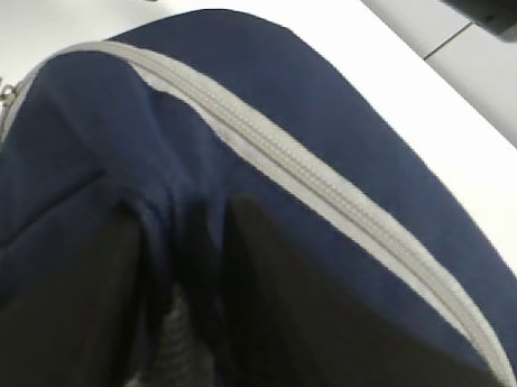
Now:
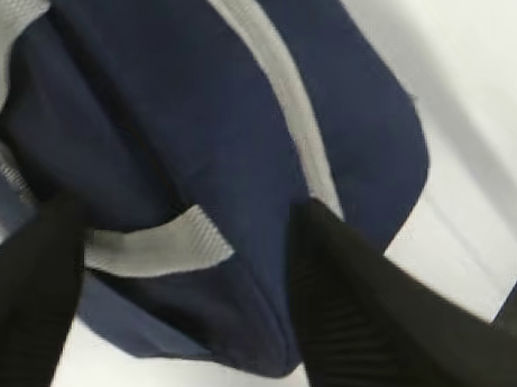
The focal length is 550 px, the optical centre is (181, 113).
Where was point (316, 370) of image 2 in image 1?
on the gripper
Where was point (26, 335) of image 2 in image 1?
on the gripper
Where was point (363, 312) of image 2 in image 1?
on the gripper
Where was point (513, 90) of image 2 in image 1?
[494, 223]
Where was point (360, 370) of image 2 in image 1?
on the gripper
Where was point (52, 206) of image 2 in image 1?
on the gripper
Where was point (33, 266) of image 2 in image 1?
on the gripper
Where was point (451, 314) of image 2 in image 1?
on the gripper
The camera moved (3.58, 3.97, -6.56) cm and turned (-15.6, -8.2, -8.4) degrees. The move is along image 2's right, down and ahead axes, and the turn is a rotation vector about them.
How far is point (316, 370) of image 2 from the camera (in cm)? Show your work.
In image 1: it moves with the camera, so can't triangulate
Estimated depth ≈ 10.1 cm
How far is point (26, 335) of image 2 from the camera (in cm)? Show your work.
In image 1: it moves with the camera, so can't triangulate
Estimated depth ≈ 8.1 cm
